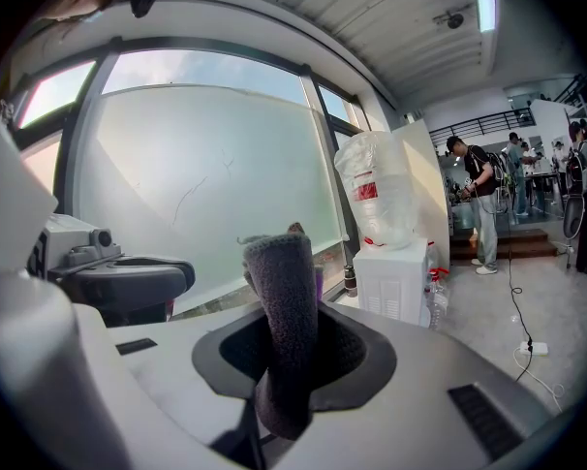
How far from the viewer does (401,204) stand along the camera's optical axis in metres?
0.443

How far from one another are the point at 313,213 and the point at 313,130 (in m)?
0.750

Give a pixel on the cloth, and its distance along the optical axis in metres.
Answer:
(286, 326), 0.073 metres

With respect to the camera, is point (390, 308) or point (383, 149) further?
point (390, 308)

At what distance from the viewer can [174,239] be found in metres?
0.568

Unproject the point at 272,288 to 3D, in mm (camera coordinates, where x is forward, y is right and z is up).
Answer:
(72, -11, -27)

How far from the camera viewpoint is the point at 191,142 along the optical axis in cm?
59.0

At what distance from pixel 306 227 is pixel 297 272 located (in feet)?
3.101

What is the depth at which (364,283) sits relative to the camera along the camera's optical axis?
1.909ft

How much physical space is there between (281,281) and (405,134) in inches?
81.74

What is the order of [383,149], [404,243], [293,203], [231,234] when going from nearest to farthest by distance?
[383,149]
[404,243]
[231,234]
[293,203]

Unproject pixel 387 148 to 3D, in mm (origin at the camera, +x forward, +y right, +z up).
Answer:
(419, 337, 306)

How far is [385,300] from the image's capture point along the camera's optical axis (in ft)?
1.714

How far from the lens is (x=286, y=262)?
2.85 inches

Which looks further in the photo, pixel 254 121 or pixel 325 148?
pixel 325 148

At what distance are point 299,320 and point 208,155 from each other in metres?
0.860

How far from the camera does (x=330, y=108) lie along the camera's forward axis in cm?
131.3

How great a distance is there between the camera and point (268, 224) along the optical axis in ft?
2.778

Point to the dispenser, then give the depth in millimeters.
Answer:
[393, 274], 473 millimeters
